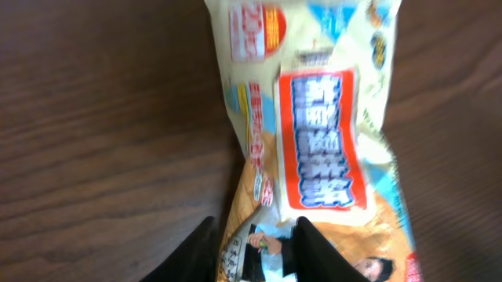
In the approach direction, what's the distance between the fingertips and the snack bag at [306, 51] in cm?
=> about 7 centimeters
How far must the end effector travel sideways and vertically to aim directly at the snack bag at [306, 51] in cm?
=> 3 centimeters to the right; 6 centimeters up
